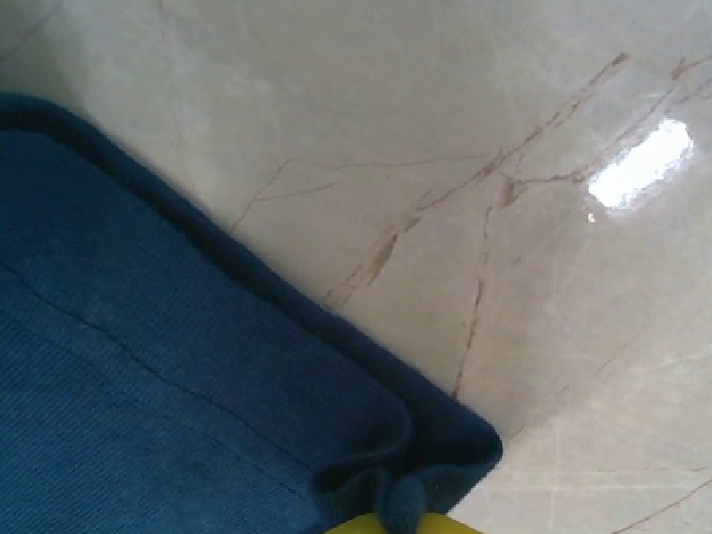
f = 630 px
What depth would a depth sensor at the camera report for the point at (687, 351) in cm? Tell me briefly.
Estimated at 8.6 cm.
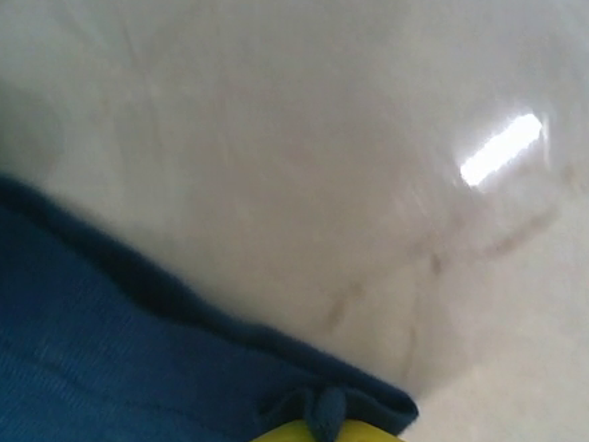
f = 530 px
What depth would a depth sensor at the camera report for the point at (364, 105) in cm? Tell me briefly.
Estimated at 6.9 cm.
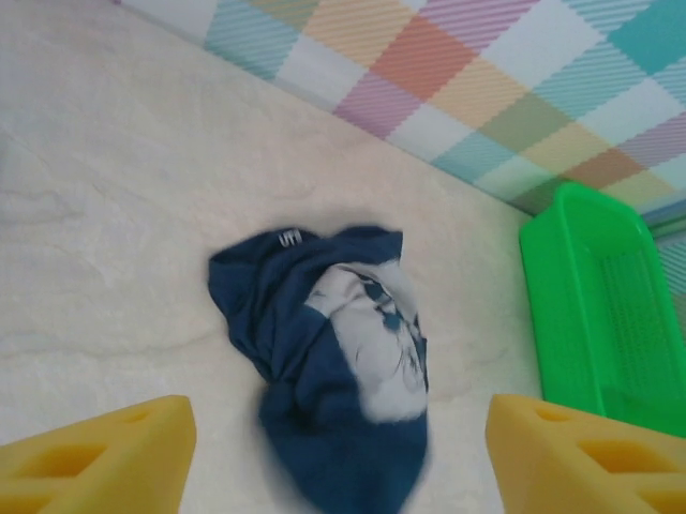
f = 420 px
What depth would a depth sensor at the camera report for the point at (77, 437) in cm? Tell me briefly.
Estimated at 7.1 cm.
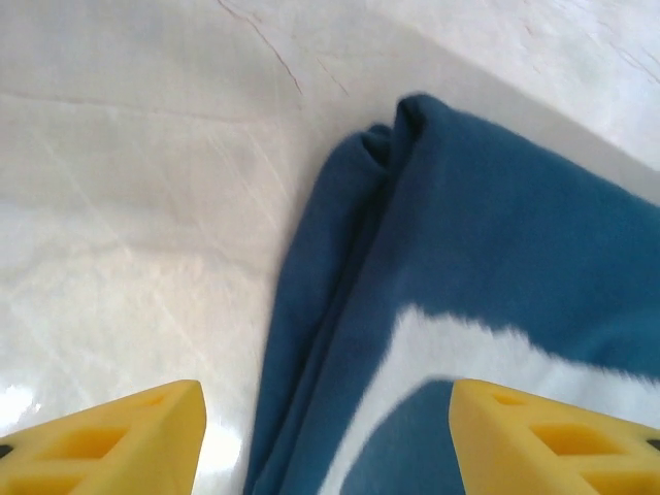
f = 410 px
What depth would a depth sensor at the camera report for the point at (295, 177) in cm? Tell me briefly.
Estimated at 14.4 cm.
